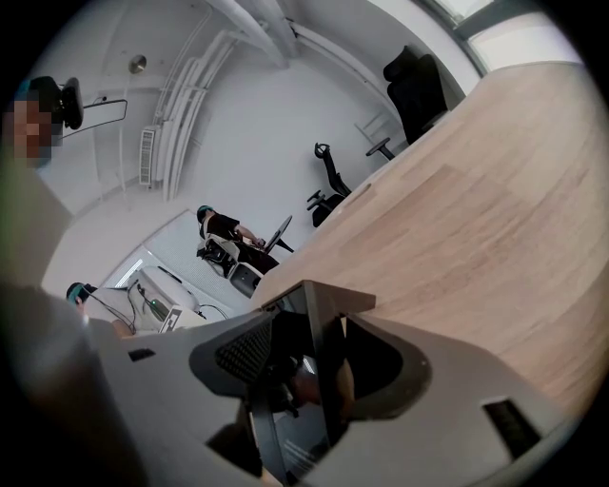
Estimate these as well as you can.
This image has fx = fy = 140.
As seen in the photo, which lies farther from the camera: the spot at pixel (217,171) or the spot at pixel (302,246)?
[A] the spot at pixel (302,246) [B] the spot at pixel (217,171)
B
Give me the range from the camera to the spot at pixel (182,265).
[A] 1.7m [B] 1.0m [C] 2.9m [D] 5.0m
A
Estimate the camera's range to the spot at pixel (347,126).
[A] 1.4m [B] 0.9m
A
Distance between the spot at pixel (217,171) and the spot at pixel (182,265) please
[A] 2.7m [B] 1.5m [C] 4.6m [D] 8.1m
B
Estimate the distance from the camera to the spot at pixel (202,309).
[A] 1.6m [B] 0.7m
A
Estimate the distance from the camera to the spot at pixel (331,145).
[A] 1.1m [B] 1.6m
B
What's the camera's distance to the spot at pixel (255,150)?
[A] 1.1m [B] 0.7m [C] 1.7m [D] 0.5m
C
